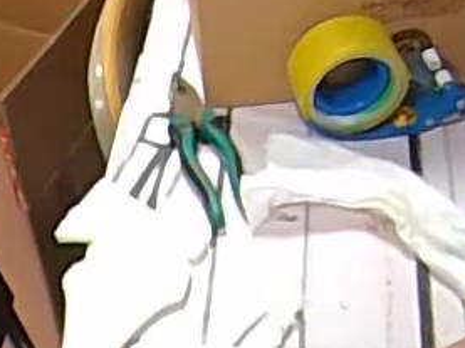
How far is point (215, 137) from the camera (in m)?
0.839
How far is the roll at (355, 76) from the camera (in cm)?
85.8
